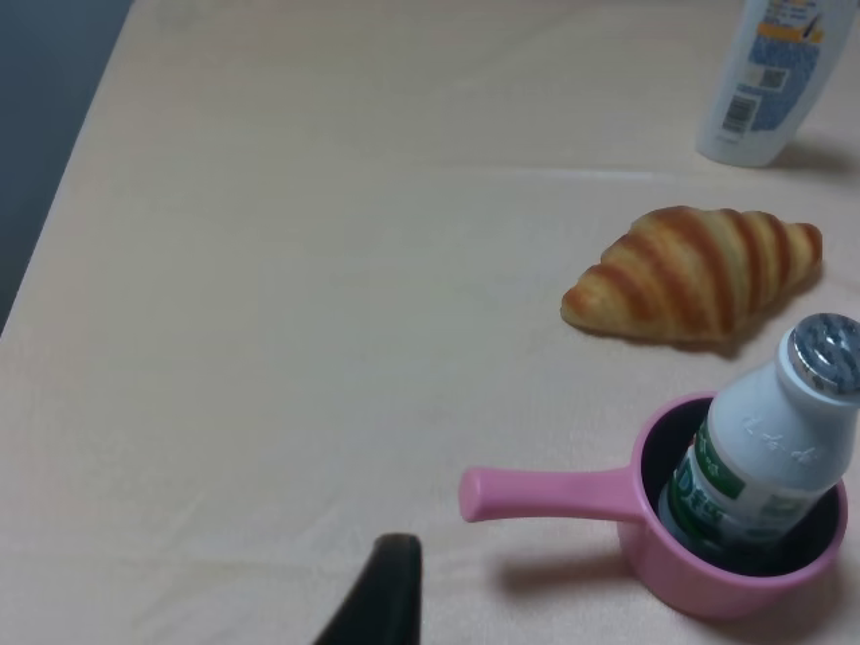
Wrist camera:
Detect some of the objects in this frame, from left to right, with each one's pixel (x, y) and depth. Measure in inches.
- pink saucepan: [628, 496]; 12.5 in
- croissant: [681, 273]; 15.6 in
- white bottle: [769, 445]; 10.9 in
- white bottle: [784, 54]; 17.3 in

